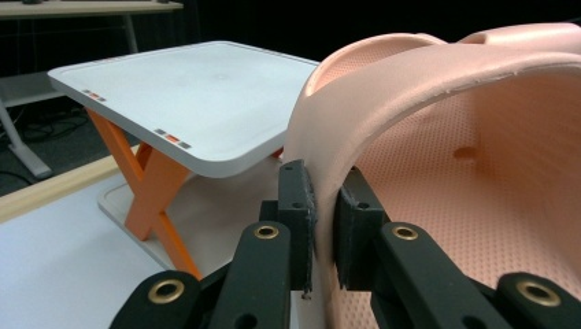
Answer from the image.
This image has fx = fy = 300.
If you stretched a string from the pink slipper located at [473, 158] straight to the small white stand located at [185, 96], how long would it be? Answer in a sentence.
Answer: The pink slipper located at [473, 158] and the small white stand located at [185, 96] sit about 22.8 cm from each other.
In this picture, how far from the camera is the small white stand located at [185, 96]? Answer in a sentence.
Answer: The distance between the lens and the small white stand located at [185, 96] is 26.4 cm.
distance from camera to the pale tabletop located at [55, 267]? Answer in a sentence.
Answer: The camera sees the pale tabletop located at [55, 267] at a depth of 30.5 cm.
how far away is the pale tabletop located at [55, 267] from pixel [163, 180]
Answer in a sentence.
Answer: The vector from pixel [163, 180] to the pale tabletop located at [55, 267] has a length of 18.7 cm.
